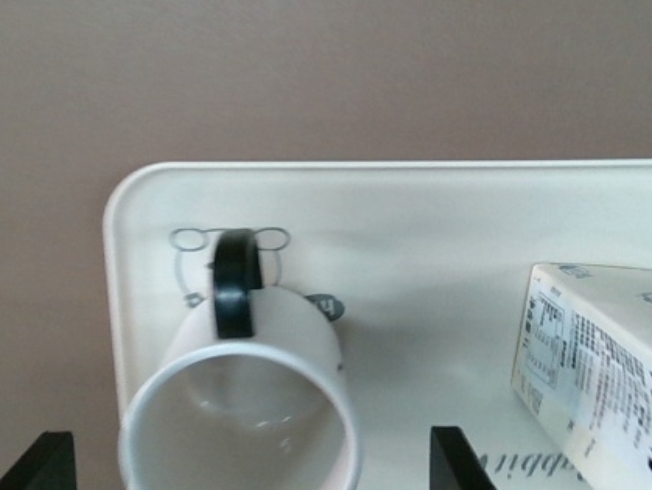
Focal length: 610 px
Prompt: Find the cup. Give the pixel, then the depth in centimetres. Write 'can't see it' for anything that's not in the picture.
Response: (243,436), 31.7 centimeters

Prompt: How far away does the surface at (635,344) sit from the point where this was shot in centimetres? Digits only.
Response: 21.6

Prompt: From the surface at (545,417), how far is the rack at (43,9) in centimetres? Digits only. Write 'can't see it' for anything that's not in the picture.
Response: can't see it

